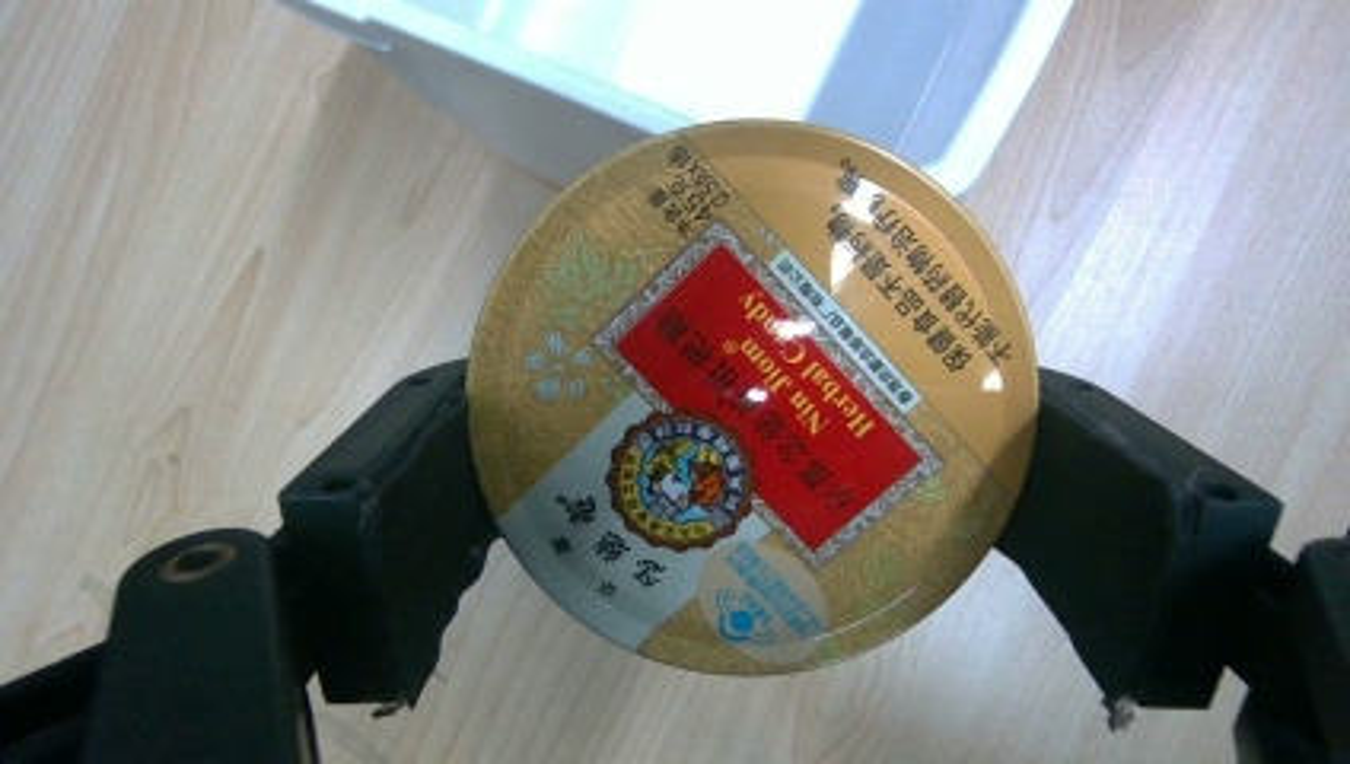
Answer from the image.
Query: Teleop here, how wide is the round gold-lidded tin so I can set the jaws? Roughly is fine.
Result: I'd say 68 mm.
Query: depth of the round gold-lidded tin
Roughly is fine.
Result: 80 mm.
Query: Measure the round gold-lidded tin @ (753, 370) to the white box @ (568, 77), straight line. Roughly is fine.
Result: Close to 84 mm.
